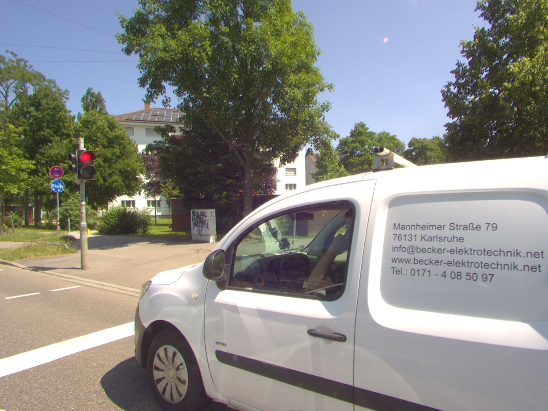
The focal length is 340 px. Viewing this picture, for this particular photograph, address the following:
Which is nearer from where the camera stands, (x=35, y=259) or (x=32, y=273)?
(x=32, y=273)

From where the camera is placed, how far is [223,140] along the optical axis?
1677 centimetres

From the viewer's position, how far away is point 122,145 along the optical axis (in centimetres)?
3126

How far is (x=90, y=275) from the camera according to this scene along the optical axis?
27.3ft

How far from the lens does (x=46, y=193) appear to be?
32.2 m

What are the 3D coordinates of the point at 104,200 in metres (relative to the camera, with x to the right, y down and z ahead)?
(-15.21, -0.42, 31.31)

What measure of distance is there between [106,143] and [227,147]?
1764cm

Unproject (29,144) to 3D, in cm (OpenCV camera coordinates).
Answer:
(-2356, -568, 3427)

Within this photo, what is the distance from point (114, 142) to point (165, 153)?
52.7ft

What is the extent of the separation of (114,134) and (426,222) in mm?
32907

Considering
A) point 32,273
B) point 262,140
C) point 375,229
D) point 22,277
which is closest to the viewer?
point 375,229

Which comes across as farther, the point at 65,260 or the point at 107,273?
the point at 65,260

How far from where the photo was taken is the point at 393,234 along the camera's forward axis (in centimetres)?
163

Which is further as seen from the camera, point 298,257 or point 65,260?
point 65,260

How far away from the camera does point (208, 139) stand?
57.5 ft

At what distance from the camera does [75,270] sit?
898 centimetres

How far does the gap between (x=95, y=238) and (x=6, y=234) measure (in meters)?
5.05

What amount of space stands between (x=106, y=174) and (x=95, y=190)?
154cm

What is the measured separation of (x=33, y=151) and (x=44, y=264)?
30.6m

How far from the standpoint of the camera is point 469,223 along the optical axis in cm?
151

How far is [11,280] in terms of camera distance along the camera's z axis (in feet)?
26.0

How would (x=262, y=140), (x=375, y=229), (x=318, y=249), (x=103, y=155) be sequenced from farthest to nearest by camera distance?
(x=103, y=155), (x=262, y=140), (x=318, y=249), (x=375, y=229)

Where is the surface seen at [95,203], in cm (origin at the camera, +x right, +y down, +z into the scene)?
(-1532, -11, 3010)
